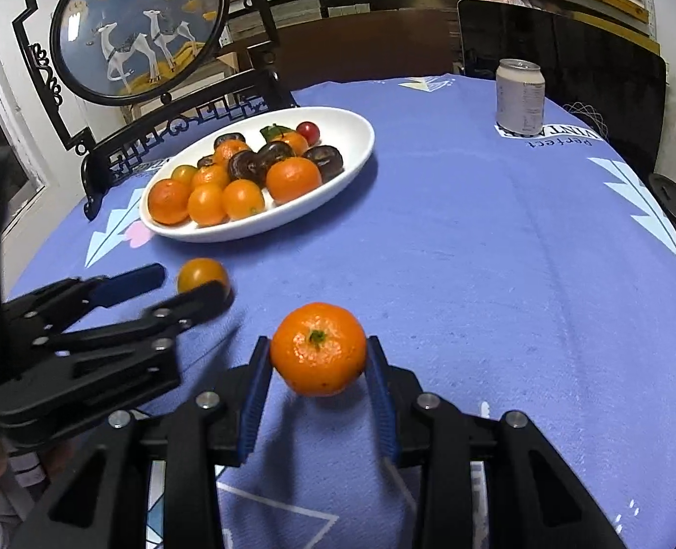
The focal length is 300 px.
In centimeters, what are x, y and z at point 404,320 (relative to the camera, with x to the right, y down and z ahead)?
(3.9, 2.7, 17.0)

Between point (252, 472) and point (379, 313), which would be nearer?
point (252, 472)

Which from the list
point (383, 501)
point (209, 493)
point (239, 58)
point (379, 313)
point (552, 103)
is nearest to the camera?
point (209, 493)

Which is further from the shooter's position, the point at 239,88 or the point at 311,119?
the point at 239,88

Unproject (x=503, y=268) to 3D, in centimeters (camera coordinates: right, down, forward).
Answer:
(11.0, -0.4, 17.9)

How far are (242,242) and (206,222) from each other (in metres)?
0.038

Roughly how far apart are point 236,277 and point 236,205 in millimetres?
56

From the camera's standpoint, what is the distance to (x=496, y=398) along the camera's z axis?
12.8 cm

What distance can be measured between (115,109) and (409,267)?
1.661m

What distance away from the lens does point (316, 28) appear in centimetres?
82.8

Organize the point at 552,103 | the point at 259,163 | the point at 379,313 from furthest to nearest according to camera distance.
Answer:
the point at 552,103 → the point at 259,163 → the point at 379,313

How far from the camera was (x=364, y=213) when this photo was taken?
240mm

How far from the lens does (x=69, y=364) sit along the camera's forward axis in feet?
0.234

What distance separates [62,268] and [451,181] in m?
0.488

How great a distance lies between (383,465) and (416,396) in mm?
65

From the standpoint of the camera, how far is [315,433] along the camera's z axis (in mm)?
136

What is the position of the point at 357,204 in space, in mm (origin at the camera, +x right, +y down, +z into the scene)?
(17, -59, 251)

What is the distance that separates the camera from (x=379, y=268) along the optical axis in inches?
7.88

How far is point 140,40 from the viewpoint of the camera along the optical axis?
0.277 m

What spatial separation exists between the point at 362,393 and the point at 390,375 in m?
0.061

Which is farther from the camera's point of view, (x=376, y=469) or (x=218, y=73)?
(x=218, y=73)

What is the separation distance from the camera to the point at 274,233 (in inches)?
9.54

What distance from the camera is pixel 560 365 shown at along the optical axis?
0.419ft
